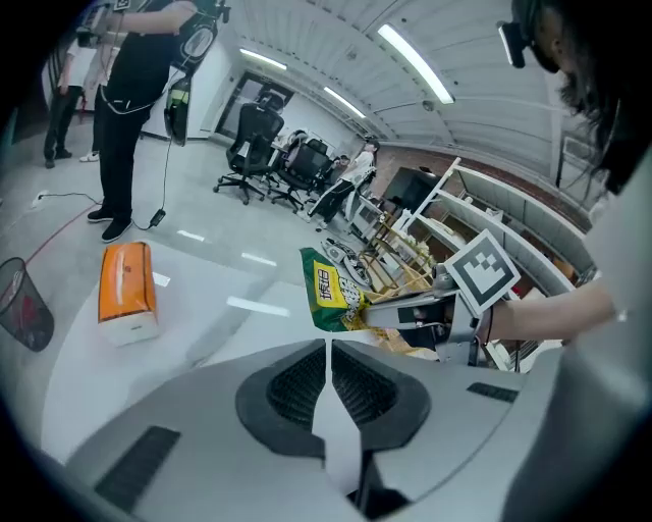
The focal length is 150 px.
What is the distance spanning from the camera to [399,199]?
2.38 metres

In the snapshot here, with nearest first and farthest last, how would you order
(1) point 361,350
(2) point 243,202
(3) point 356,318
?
1. (1) point 361,350
2. (3) point 356,318
3. (2) point 243,202

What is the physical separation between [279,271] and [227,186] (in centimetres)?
133.2

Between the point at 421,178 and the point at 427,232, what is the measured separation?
87.1 cm

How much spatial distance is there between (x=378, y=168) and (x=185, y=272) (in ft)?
15.13

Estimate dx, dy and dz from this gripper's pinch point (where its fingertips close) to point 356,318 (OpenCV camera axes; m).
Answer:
(0.029, 0.021, 0.089)

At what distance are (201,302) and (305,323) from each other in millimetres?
240

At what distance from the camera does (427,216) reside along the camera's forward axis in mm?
2251

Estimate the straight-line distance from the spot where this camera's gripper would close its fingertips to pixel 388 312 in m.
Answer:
0.09

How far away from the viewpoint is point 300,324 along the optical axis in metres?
0.36

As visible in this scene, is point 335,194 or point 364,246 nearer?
point 335,194

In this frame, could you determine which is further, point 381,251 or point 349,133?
point 349,133

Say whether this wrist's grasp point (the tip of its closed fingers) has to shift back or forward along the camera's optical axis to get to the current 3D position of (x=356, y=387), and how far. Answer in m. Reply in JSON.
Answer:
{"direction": "back", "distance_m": 0.038}

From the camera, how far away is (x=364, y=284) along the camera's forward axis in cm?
165.5

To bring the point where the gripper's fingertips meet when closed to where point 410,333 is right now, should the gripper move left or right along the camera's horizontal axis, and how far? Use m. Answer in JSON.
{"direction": "right", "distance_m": 0.101}

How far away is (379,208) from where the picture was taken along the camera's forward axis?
279.8 centimetres

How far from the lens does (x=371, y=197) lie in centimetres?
320.1

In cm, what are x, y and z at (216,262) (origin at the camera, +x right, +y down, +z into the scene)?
(-70.7, -0.8, 84.9)

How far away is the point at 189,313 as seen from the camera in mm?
219

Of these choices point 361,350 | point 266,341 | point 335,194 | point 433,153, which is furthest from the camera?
point 433,153

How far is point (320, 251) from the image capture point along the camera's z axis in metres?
1.75

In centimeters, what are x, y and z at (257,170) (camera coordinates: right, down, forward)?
(-76.7, -100.6, 142.8)

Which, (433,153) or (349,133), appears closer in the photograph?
(433,153)

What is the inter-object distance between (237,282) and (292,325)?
168 mm

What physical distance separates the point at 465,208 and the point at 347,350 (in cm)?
206.1

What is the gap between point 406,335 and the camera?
0.18 meters

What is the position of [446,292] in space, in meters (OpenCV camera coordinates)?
(0.121, 0.029, 0.133)
